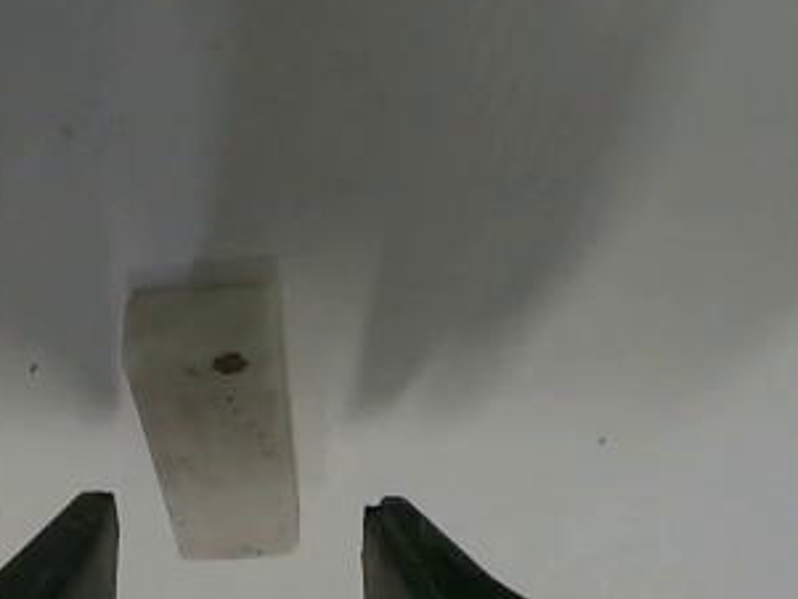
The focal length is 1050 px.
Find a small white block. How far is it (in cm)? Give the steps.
Location: (213, 412)
Edges: (138, 417), (289, 404)
Size in pixels = √((289 − 138)² + (417 − 404)²) = 152 px
True size ≈ 2.1 cm
Distance = focal length × true size / size in pixels = 1050 × 2.1 / 152 = 14.5 cm
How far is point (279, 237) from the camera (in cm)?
13.1
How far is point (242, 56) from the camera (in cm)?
11.0
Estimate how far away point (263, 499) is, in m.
0.16
